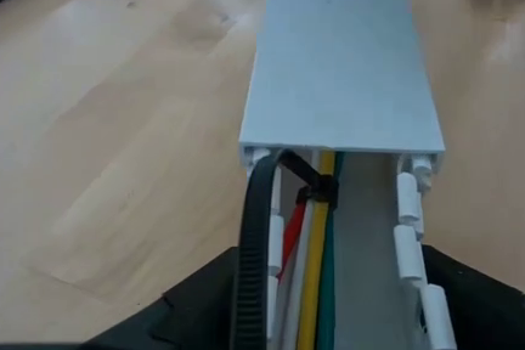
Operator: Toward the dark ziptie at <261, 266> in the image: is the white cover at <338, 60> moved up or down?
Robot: Down.
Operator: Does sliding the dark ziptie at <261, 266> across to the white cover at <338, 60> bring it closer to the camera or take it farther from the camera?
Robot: Farther.
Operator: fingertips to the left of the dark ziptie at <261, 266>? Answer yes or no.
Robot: No.
